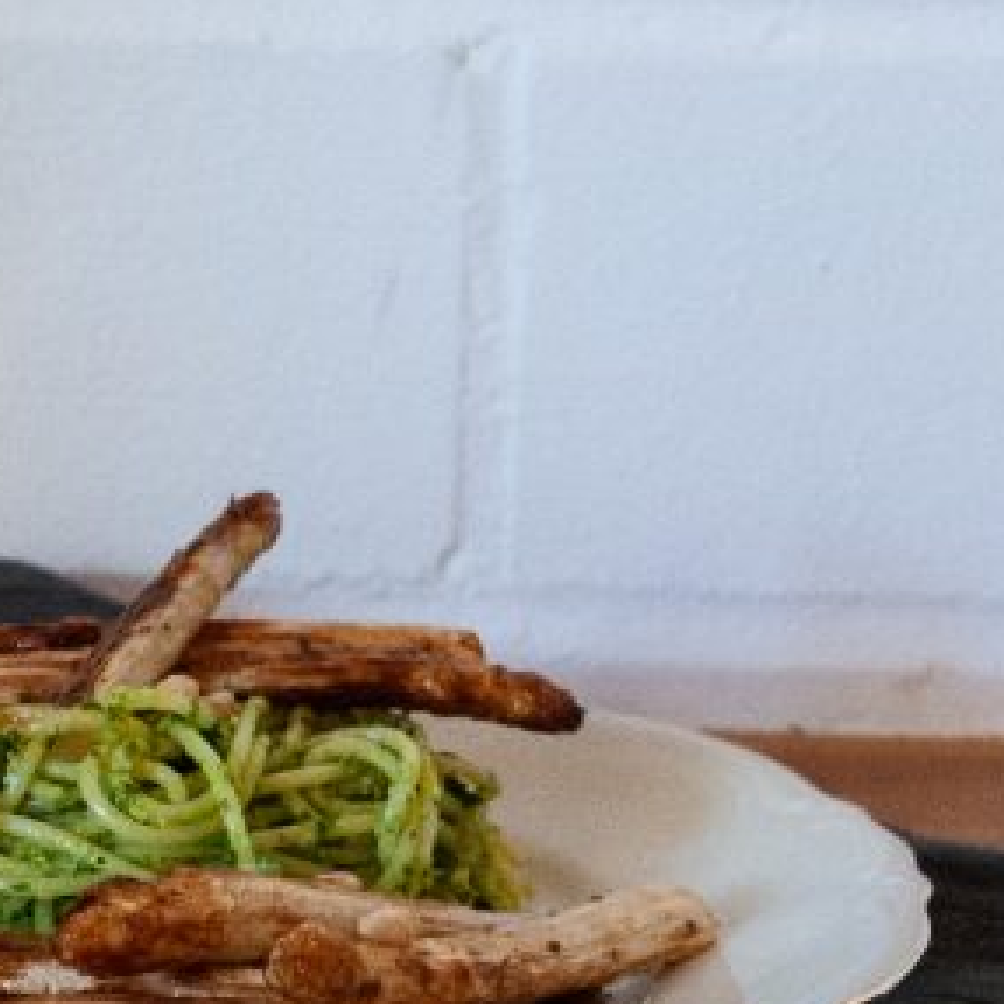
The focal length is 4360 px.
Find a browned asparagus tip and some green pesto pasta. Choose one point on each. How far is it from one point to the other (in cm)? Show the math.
Browned asparagus tip: pixel (180, 599), depth ≈ 81.9 cm
Green pesto pasta: pixel (82, 827), depth ≈ 79.2 cm
Gap in the image plane ≈ 4.5 cm
Depth gap = 81.9 − 79.2 = 2.7 cm
Straight-line distance = √(gap in the image plane² + depth gap²) = √(4.5² + 2.7²) = 5.2 cm
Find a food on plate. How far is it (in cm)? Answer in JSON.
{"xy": [162, 858], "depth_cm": 79.2}
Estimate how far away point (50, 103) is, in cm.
101.8
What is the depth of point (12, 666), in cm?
82.3
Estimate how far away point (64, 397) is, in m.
1.040
